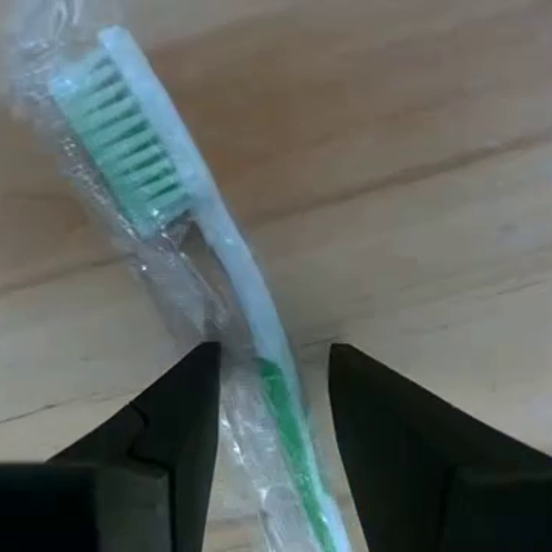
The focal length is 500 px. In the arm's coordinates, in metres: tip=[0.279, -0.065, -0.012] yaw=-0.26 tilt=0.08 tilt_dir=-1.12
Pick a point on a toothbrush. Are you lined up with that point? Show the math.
Toothbrush: pixel (109, 94)
Spot straight below the gripper: (274, 361)
Offset right in the image: about -0.030 m
Offset up in the image: about 0.056 m
Image right, in the arm's axes = (cos(yaw), sin(yaw)) = (cos(-0.26), sin(-0.26)) = (0.966, -0.257)
Image up, in the arm's axes = (-sin(yaw), cos(yaw)) = (0.257, 0.966)
Move = offset right * image right + offset up * image up = -0.030 * (0.966, -0.257) + 0.056 * (0.257, 0.966) = (-0.015, 0.062) m
Goal = tip + move = (0.279, -0.065) + (-0.015, 0.062) = (0.264, -0.003) m
Distance to move = sqrt((-0.015)^2 + 0.062^2) = 0.064 m
Lined up (within 0.02 m)? 0.064 >= 0.02, so no
